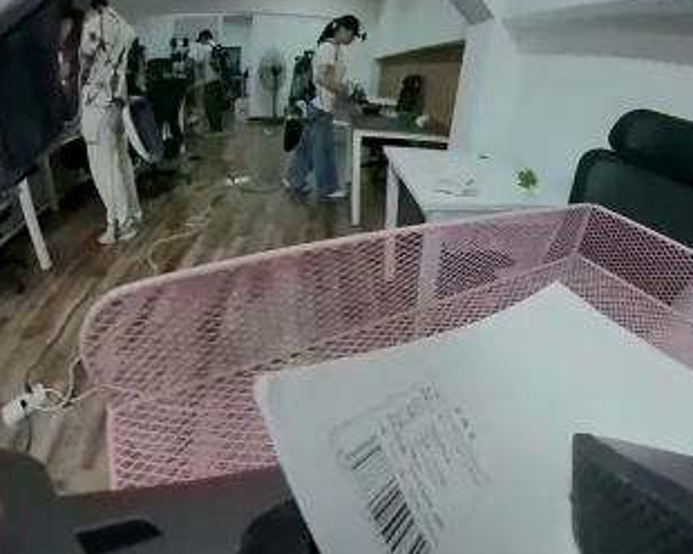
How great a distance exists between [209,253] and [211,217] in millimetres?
606

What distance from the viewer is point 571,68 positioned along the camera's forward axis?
1.039 m

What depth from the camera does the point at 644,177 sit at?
2.131ft

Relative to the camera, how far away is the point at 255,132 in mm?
5813

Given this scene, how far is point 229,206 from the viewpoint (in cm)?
305.3

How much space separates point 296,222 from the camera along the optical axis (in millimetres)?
2801

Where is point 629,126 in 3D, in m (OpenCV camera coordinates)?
(0.757, -0.454, 0.672)

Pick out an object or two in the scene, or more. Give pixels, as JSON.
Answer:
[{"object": "pink mesh desk organizer", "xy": [226, 329]}, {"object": "notebook", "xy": [495, 418]}]

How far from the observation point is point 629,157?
69.9 centimetres

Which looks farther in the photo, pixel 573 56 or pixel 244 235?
pixel 244 235

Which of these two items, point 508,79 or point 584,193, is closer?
point 584,193

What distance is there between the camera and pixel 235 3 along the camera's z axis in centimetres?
540.6

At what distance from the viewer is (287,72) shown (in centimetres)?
604.4

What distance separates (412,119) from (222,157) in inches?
106.20

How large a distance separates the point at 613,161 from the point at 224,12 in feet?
23.367

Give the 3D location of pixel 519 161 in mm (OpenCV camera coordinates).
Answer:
(834, -603, 1498)

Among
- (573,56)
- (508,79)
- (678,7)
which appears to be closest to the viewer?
(678,7)

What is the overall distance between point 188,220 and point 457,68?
255.6 centimetres
